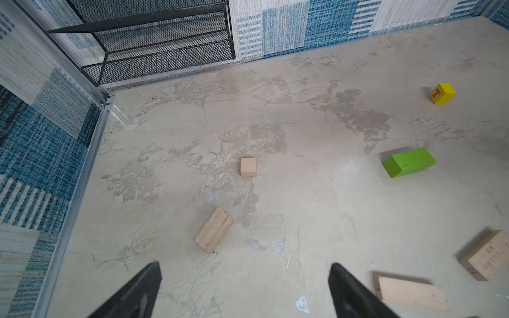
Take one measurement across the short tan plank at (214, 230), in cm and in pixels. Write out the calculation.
Real size ≈ 3.5 cm
Opposite edges: (204, 223), (223, 237)
Apparent size = sqrt((223 - 204)^2 + (237 - 223)^2) = 24 px
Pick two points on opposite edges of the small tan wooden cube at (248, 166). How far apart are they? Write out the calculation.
Real size ≈ 3.4 cm
Opposite edges: (248, 157), (248, 176)
Apparent size = 176 - 157 = 19 px
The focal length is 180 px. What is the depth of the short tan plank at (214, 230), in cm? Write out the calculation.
Depth = focal length * real size / apparent size = 180 * 3.5 / 24 = 26.2 cm
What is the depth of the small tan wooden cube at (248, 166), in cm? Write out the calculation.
Depth = focal length * real size / apparent size = 180 * 3.4 / 19 = 32.2 cm
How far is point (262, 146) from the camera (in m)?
0.375
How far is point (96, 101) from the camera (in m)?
0.542
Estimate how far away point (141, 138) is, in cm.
41.9
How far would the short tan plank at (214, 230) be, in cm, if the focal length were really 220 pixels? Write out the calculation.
Depth = focal length * real size / apparent size = 220 * 3.5 / 24 = 32.1 cm
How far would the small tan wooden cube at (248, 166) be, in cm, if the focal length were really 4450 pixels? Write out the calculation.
Depth = focal length * real size / apparent size = 4450 * 3.4 / 19 = 796.3 cm
